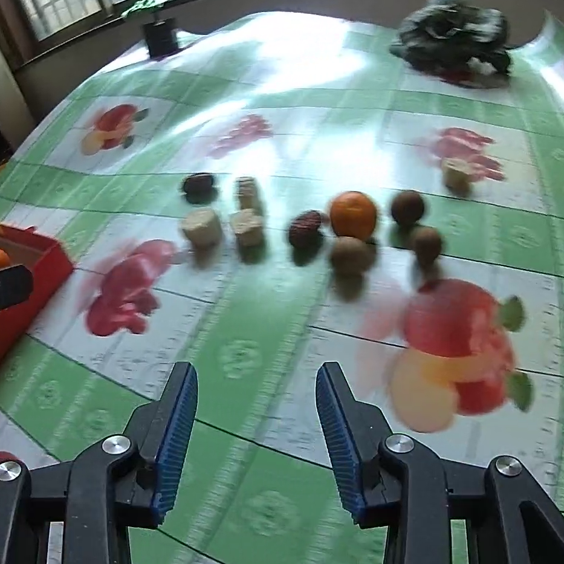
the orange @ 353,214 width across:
1.1 inches
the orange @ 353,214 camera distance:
8.2 inches
